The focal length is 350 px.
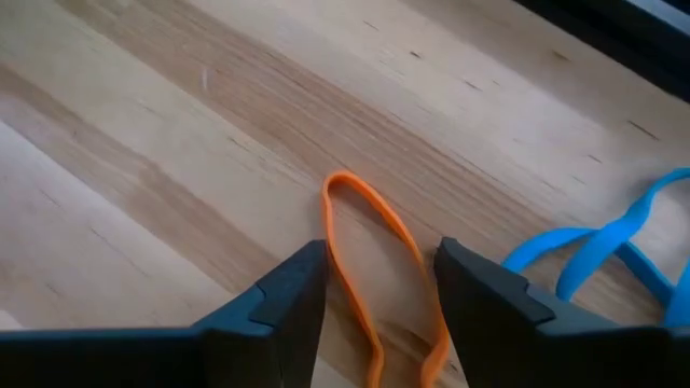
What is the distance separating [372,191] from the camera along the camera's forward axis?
4.32 inches

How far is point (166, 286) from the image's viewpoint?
0.343ft

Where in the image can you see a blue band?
(604,250)

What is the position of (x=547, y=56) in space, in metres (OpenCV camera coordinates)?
(0.068, -0.048, 0.121)

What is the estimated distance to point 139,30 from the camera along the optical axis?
0.12m

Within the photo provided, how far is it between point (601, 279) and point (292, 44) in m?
0.13

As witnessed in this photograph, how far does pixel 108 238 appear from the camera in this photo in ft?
0.35

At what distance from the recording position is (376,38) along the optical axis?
0.12 m

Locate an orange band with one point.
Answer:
(380, 259)

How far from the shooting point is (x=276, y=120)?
11.5 cm

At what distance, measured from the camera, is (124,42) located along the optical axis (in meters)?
0.12

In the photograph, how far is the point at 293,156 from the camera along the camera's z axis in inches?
4.43

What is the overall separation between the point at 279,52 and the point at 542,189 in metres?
0.10

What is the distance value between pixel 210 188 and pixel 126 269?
0.04 metres

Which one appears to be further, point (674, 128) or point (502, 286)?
point (674, 128)

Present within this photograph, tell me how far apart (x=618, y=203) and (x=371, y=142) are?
0.08 metres

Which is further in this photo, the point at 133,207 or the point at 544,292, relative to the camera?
the point at 133,207

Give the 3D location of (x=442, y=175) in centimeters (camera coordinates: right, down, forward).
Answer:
(2.9, -0.6, 11.3)
